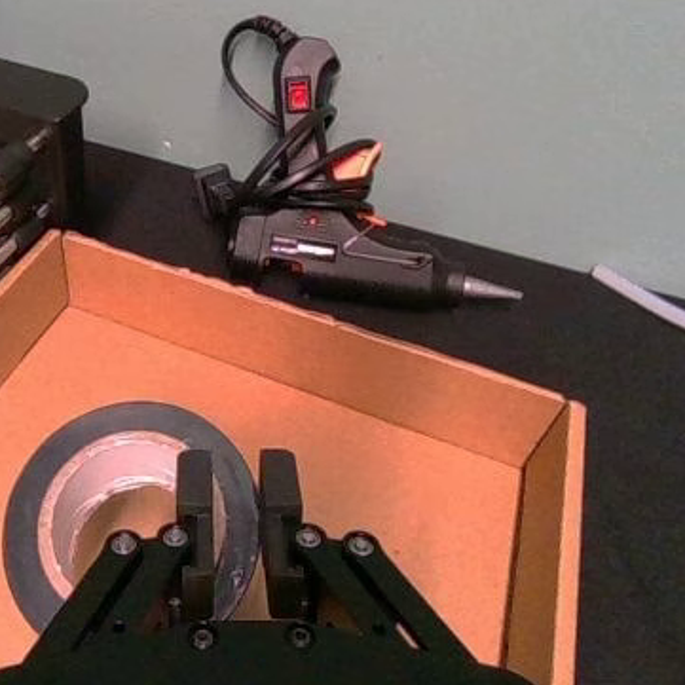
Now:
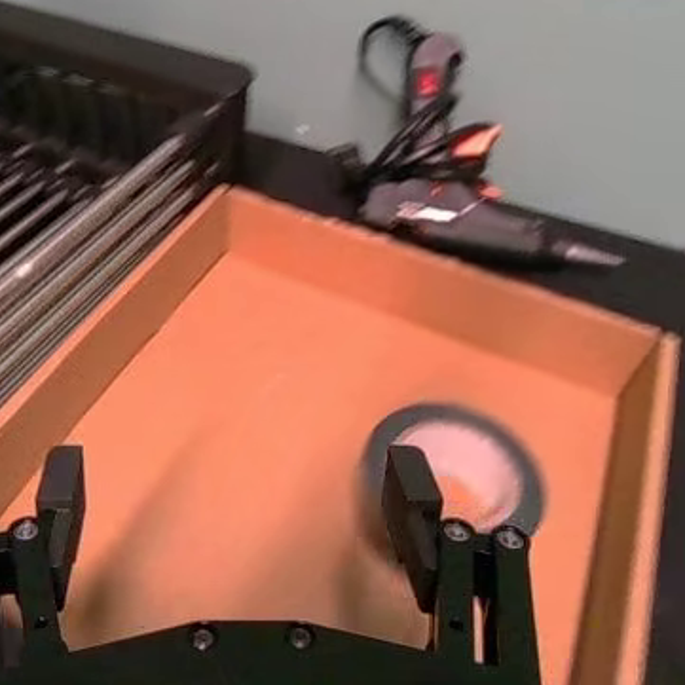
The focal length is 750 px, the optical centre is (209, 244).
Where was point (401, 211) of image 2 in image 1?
[275, 246]
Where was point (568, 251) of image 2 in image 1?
[463, 286]
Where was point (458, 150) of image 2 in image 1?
[336, 174]
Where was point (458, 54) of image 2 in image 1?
[331, 61]
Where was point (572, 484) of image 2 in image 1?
[473, 588]
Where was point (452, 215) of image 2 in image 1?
[332, 250]
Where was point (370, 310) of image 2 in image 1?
[240, 369]
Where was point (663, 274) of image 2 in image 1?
[566, 303]
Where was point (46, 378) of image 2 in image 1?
out of view
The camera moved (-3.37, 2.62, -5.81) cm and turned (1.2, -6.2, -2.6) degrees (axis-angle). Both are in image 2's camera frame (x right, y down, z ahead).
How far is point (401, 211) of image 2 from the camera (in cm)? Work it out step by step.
Match in image 1: (275, 246)
Lens distortion: small
Corrected for the turn = (275, 246) rotated by (-1.2, 6.2, 2.6) degrees = (357, 267)
Parallax in y = 267 - 211 = 56 px
Pixels from centre = 267 - 244 = 23 px
Depth = (focal length * move down - pixels from centre * move ahead) / parallax = (750 * 2.62 - 23 * (-5.81)) / 56 = (1965 - (-133.63)) / 56 = 2098.63 / 56 = 37.5 cm
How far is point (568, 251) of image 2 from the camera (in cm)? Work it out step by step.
Match in image 1: (463, 286)
Lens distortion: small
Corrected for the turn = (463, 286) rotated by (-1.2, 6.2, 2.6) degrees = (555, 318)
Parallax in y = 318 - 251 = 67 px
Pixels from centre = 318 - 244 = 74 px
Depth = (focal length * move down - pixels from centre * move ahead) / parallax = (750 * 2.62 - 74 * (-5.81)) / 67 = (1965 - (-429.94)) / 67 = 2394.94 / 67 = 35.7 cm
